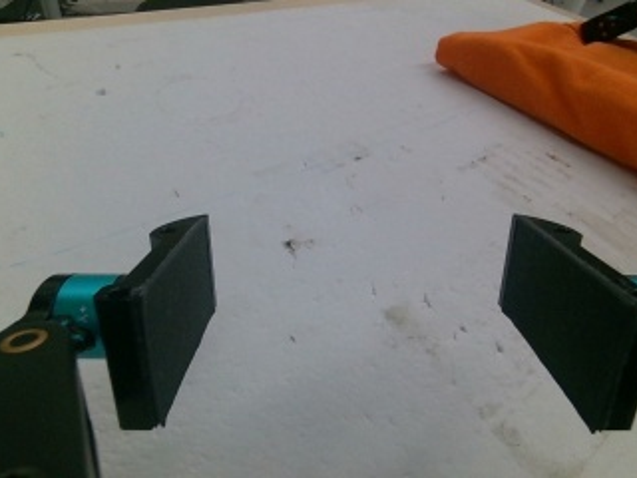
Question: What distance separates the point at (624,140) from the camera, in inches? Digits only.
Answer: 9.9

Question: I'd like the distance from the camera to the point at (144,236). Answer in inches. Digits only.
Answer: 6.8

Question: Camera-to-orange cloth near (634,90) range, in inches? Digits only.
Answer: 9.7

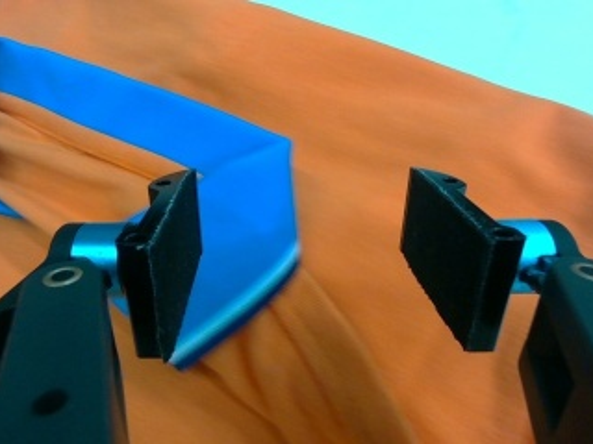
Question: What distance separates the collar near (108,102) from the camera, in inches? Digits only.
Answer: 7.4

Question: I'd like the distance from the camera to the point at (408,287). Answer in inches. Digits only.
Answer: 5.8

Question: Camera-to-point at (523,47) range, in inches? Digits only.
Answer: 9.2

